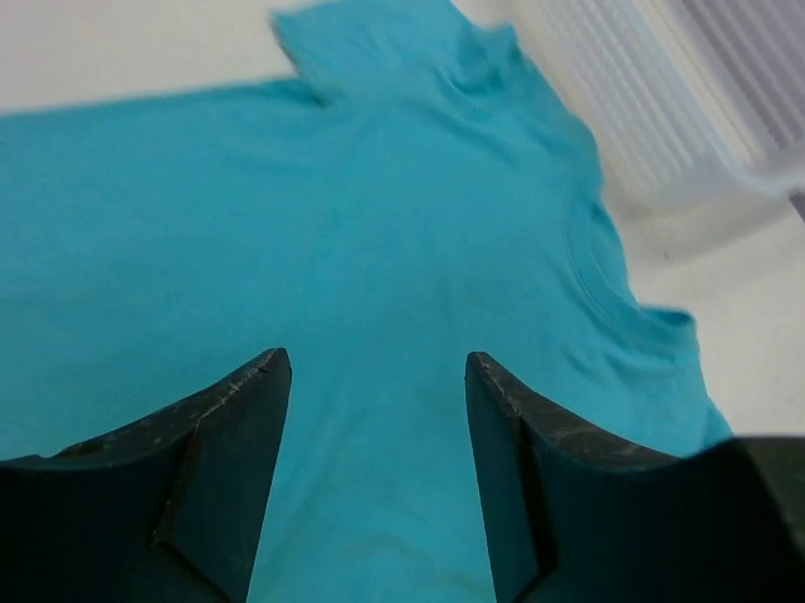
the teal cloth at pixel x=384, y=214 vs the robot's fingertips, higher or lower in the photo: higher
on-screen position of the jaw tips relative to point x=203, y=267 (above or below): below
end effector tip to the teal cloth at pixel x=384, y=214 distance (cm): 23.0
